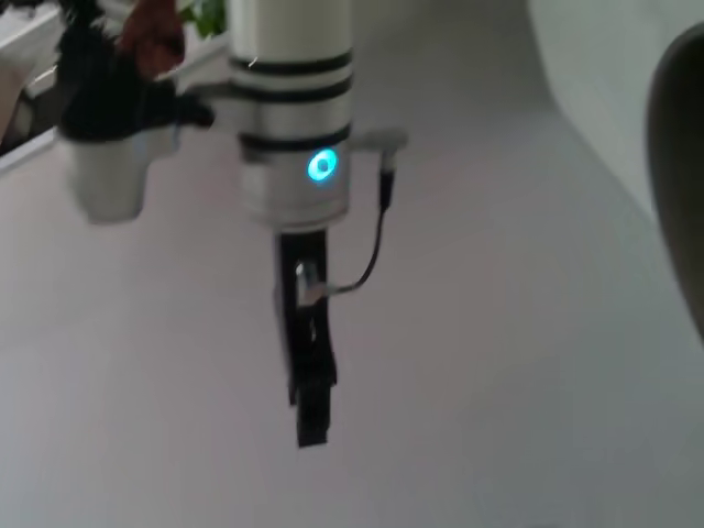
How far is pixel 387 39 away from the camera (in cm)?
74.1

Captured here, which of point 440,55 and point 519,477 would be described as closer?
point 519,477

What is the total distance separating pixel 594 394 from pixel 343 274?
0.239 metres

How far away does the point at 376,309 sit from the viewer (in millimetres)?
606

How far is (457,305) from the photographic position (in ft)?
1.931

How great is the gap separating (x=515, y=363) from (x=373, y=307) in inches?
5.26

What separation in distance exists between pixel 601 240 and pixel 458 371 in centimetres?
17.0

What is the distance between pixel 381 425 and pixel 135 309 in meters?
0.278

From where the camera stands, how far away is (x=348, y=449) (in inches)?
21.88

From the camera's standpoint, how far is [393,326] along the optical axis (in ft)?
1.951

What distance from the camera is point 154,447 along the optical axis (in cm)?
60.2

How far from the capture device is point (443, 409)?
54.9cm

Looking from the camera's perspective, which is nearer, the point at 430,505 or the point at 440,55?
the point at 430,505

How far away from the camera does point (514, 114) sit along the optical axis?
66.1 centimetres

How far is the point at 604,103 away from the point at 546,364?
0.230 meters

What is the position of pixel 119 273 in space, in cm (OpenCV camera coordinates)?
(-23.2, 0.7, 69.4)

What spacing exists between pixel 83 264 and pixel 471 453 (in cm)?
44.4

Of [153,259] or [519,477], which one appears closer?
[519,477]

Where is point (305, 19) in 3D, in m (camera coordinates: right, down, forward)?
(-0.017, -0.104, 0.284)

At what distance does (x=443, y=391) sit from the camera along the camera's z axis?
55.6cm

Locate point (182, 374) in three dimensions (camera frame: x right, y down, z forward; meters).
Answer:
(-0.152, 0.101, 0.627)
